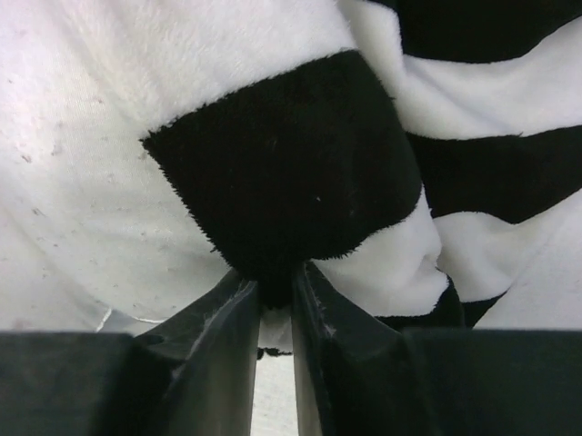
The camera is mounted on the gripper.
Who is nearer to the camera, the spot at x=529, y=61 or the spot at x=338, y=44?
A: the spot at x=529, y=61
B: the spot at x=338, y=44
B
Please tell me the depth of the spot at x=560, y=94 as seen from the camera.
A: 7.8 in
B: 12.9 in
A
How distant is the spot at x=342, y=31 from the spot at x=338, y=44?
0.2 in
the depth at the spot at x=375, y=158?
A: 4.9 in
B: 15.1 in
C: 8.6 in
A
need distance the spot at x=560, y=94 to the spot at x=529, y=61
0.9 in
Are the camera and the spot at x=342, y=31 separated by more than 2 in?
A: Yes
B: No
A
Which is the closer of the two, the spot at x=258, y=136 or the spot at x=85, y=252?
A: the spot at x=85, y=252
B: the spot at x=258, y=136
B
